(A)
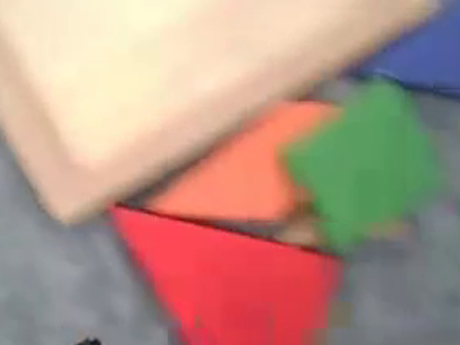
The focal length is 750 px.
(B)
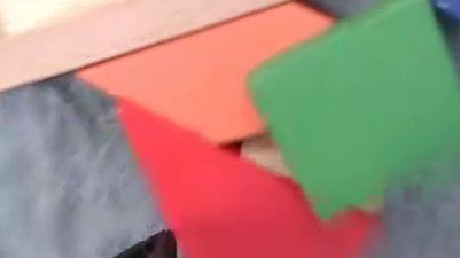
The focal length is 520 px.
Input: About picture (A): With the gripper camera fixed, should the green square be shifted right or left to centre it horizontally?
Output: Left.
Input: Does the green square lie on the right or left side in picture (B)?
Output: Right.
